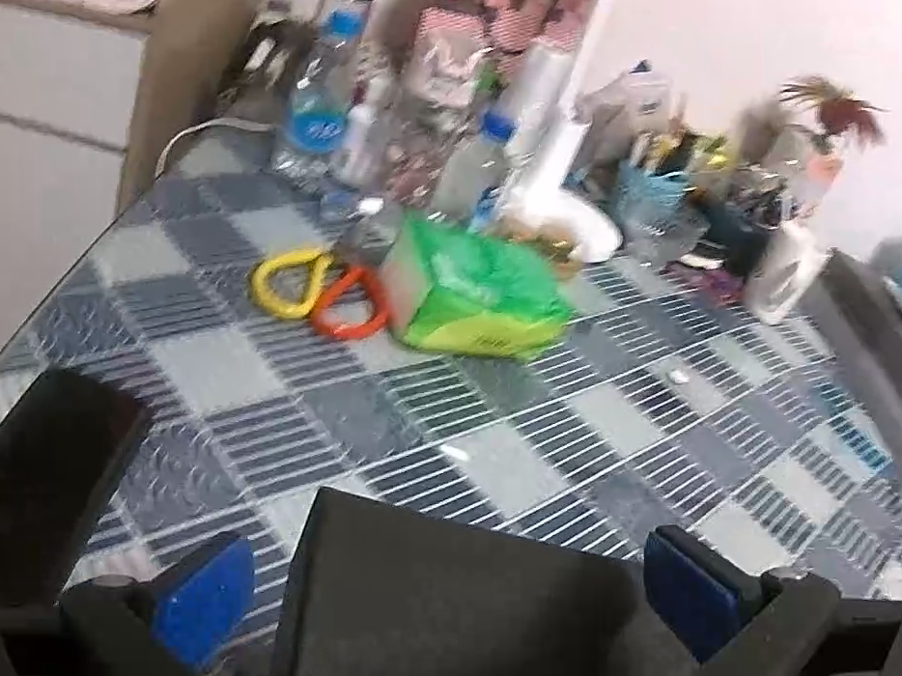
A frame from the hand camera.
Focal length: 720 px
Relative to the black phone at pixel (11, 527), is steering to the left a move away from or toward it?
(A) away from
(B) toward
(B) toward
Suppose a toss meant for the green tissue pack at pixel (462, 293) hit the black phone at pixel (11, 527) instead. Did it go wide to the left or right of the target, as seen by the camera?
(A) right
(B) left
(B) left
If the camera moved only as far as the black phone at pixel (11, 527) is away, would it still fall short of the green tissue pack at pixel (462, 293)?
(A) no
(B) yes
(B) yes
